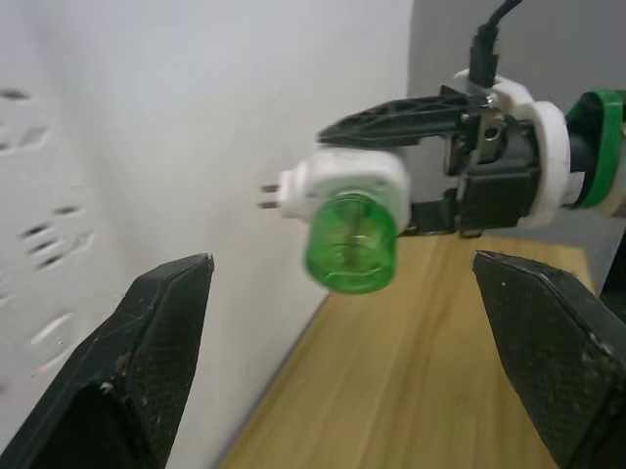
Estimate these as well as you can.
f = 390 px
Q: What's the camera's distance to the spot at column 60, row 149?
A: Roughly 17.2 centimeters from the viewpoint.
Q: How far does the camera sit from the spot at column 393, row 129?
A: Roughly 17.1 centimeters.
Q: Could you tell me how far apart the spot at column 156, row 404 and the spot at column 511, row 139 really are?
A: I'd say 18.2 centimeters.
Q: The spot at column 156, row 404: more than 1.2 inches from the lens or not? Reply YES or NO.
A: YES
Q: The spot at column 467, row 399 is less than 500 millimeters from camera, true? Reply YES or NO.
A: YES
